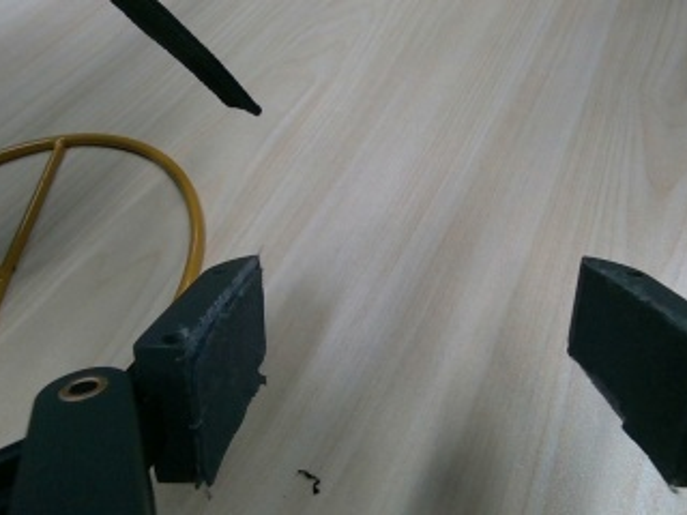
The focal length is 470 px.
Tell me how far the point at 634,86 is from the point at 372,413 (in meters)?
0.18

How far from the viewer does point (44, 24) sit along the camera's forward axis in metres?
0.30

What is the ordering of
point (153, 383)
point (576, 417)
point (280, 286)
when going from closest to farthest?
point (153, 383) → point (576, 417) → point (280, 286)

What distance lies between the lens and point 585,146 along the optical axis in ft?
0.60

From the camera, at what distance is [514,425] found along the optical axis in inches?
5.17

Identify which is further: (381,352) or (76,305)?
(76,305)

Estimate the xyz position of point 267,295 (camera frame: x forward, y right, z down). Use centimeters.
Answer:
(17.0, -2.7, 1.4)

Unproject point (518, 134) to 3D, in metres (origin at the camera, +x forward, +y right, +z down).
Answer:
(0.192, 0.074, -0.052)

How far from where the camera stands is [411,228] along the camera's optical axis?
0.573ft

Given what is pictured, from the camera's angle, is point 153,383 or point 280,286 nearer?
point 153,383

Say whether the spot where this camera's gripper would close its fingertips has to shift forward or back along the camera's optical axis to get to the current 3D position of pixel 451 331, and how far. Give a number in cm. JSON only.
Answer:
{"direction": "forward", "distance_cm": 3.8}

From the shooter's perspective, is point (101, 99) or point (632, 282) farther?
point (101, 99)

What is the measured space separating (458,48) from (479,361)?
0.16m

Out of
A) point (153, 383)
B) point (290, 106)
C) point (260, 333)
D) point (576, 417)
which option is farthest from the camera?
point (290, 106)

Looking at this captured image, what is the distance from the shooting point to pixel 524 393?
135mm

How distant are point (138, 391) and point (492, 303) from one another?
11.5cm

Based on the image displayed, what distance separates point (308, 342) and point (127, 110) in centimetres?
16.5

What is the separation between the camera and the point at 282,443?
14.0 cm

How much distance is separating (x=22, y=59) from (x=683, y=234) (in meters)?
0.35

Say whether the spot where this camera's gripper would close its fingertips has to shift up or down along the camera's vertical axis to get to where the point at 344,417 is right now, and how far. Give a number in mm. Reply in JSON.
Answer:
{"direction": "down", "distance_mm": 41}

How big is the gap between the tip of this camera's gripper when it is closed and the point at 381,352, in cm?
4.5

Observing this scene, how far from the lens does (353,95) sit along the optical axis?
222mm

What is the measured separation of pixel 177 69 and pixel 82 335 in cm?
15.4

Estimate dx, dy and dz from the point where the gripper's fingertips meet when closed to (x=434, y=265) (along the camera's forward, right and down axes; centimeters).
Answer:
(5.2, 1.5, -0.5)

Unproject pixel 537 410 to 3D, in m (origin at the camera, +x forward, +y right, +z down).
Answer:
(0.132, 0.057, 0.045)

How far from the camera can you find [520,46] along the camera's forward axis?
224mm

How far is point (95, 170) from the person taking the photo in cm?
22.0
